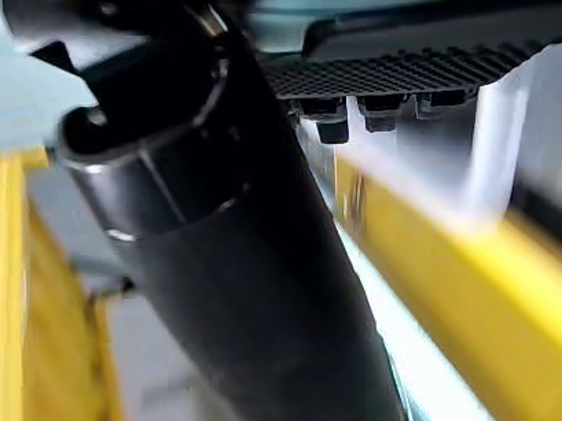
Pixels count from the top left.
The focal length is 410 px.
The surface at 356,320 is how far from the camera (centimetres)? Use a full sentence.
Relative to the camera, the surface at 356,320 sits at a depth of 7.9 cm.
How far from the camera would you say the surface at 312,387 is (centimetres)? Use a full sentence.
The depth at the surface at 312,387 is 7.8 cm.
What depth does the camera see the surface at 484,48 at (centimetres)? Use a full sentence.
The distance between the lens and the surface at 484,48 is 6.4 cm.
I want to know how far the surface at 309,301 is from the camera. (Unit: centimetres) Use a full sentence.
From the lens, the surface at 309,301 is about 7.0 cm away.
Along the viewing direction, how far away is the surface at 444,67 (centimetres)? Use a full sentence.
From the lens, the surface at 444,67 is about 7.2 cm away.
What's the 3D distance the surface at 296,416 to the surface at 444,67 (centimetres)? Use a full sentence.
The actual distance between the surface at 296,416 and the surface at 444,67 is close to 7.2 cm.
